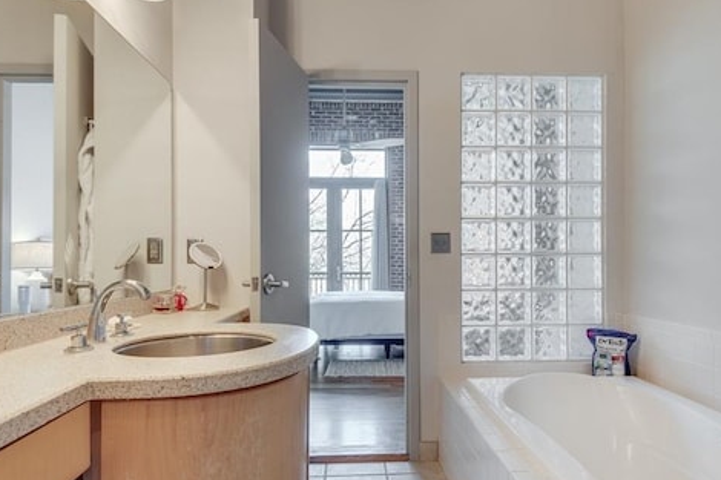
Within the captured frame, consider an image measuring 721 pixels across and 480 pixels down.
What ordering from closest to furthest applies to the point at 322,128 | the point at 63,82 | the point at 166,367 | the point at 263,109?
1. the point at 166,367
2. the point at 63,82
3. the point at 263,109
4. the point at 322,128

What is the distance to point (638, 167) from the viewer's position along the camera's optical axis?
220cm

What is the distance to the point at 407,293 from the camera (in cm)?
229

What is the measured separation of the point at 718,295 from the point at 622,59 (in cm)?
137

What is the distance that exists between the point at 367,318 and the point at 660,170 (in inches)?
107

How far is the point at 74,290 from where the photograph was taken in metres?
1.32

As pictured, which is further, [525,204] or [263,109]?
[525,204]

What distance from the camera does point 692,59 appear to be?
1866 mm

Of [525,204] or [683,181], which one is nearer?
[683,181]

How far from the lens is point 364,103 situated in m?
5.77

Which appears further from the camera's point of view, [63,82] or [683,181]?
[683,181]

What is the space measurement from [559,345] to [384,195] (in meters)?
4.08

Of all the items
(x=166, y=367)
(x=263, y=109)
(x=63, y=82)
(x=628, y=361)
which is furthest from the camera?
(x=628, y=361)

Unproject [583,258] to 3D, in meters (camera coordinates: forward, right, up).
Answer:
(2.35, 1.23, -0.10)

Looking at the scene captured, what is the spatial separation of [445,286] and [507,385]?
580 mm

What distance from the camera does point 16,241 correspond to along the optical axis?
1100 millimetres

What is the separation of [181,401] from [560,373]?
6.38 feet

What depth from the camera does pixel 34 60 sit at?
1184 millimetres

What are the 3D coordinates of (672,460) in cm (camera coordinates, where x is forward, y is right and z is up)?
(163, 123, -87)

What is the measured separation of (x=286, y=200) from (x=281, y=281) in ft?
1.22

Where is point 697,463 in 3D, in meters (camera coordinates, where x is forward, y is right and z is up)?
(1.53, 1.24, -0.83)

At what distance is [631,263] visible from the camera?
2251 millimetres

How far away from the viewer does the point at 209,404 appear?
833 millimetres
